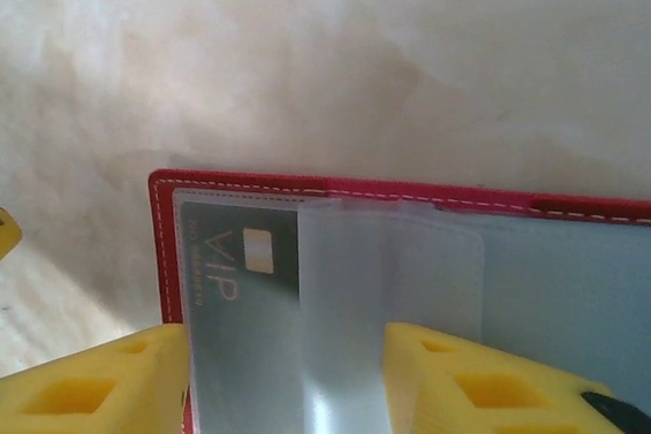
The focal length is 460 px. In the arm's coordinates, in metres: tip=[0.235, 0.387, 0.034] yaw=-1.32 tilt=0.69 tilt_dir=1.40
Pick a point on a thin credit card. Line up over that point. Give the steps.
Thin credit card: at (237, 243)
Where the gripper would land: (325, 315)
Gap right in the image ≈ -0.028 m
Gap up in the image ≈ 0.011 m
Image right, in the arm's axes = (cos(yaw), sin(yaw)) = (cos(-1.32), sin(-1.32)) = (0.248, -0.969)
Image up, in the arm's axes = (-sin(yaw), cos(yaw)) = (0.969, 0.248)
Move = gap right × image right + gap up × image up = -0.028 × (0.248, -0.969) + 0.011 × (0.969, 0.248) = (0.004, 0.030) m
Goal = tip + move = (0.235, 0.387) + (0.004, 0.030) = (0.239, 0.417) m
Length of the move = √(0.004² + 0.030²) = 0.030 m
Lined up before moving (within 0.02 m)? 0.030 ≥ 0.02, so no
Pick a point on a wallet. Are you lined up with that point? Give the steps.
Wallet: at (288, 269)
Where the gripper would land: (325, 315)
Gap right in the image ≈ -0.011 m
Gap up in the image ≈ 0.008 m
Image right, in the arm's axes = (cos(yaw), sin(yaw)) = (cos(-1.32), sin(-1.32)) = (0.248, -0.969)
Image up, in the arm's axes = (-sin(yaw), cos(yaw)) = (0.969, 0.248)
Move = gap right × image right + gap up × image up = -0.011 × (0.248, -0.969) + 0.008 × (0.969, 0.248) = (0.005, 0.013) m
Goal = tip + move = (0.235, 0.387) + (0.005, 0.013) = (0.240, 0.400) m
Length of the move = √(0.005² + 0.013²) = 0.014 m
Lined up (within 0.02 m)? 0.014 < 0.02, so yes
